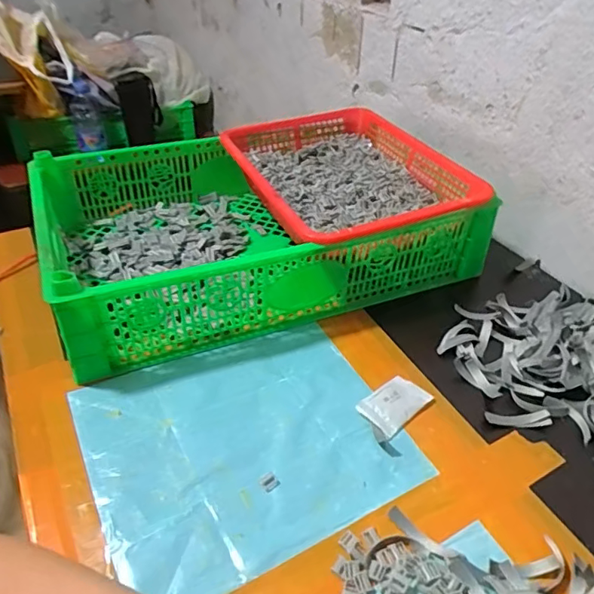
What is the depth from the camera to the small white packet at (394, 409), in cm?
45.8
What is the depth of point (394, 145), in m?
0.612
